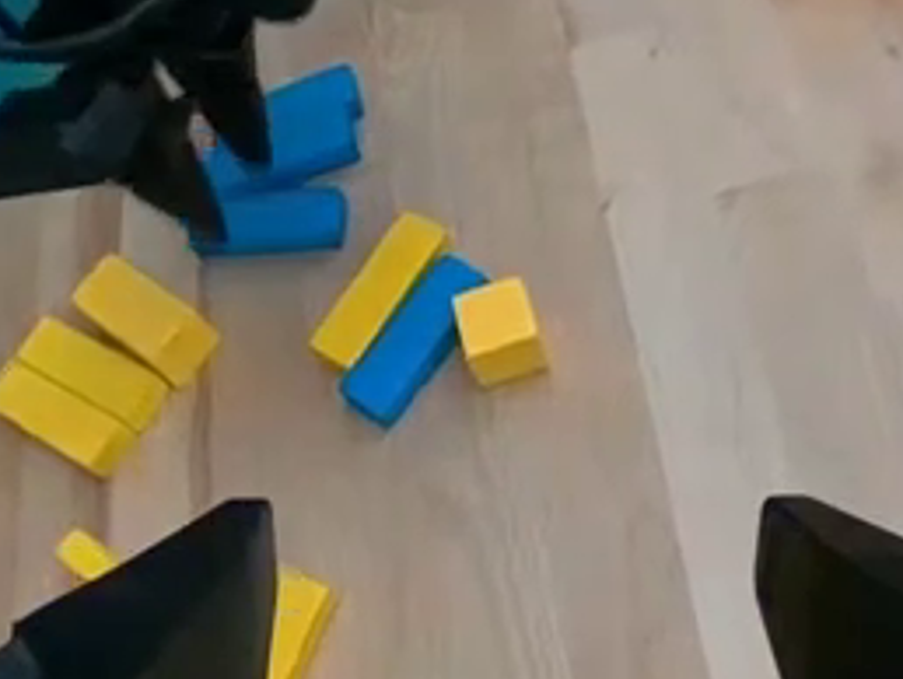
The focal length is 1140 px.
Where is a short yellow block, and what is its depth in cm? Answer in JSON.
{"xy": [502, 344], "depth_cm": 44.4}
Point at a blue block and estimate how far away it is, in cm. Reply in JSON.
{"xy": [400, 362], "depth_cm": 46.8}
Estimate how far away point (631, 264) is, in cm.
47.4
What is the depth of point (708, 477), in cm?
42.5
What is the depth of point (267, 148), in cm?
48.0
